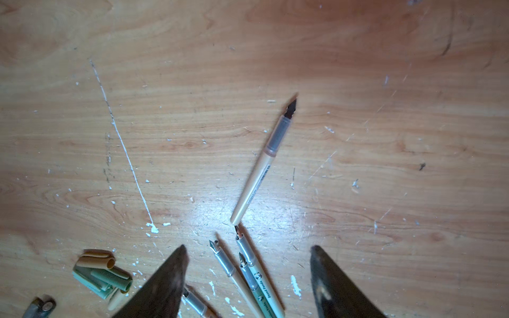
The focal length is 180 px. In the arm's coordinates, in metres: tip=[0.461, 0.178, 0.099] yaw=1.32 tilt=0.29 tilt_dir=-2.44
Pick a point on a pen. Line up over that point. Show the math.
Pen: pixel (267, 155)
Where the gripper would land: (267, 185)
Offset right in the picture ≈ 0.001 m
Offset up in the picture ≈ 0.031 m
Picture right, in the arm's axes = (cos(yaw), sin(yaw)) = (cos(1.32), sin(1.32)) = (0.248, 0.969)
Picture up, in the arm's axes = (-sin(yaw), cos(yaw)) = (-0.969, 0.248)
Move = offset right × picture right + offset up × picture up = 0.001 × (0.248, 0.969) + 0.031 × (-0.969, 0.248) = (-0.030, 0.009) m
Goal = tip + move = (0.461, 0.178) + (-0.030, 0.009) = (0.431, 0.187) m
Distance to move = √((-0.030)² + 0.009²) = 0.031 m
Already lined up (within 0.02 m)? 0.031 ≥ 0.02, so no
